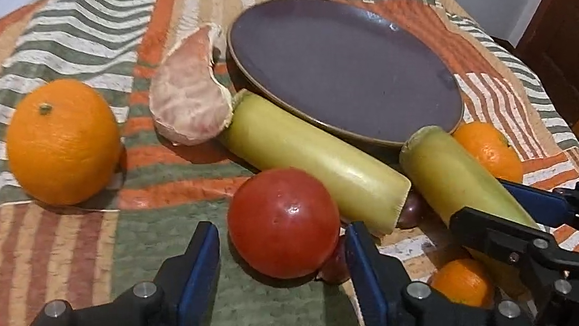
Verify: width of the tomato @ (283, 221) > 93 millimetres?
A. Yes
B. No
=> B
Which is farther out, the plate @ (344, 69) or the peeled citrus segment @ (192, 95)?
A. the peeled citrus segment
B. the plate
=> B
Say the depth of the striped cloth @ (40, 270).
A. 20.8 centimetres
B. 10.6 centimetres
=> B
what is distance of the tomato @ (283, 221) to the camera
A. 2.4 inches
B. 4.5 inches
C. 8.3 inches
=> B
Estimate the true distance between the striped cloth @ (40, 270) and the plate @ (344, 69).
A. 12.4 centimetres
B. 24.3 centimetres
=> B
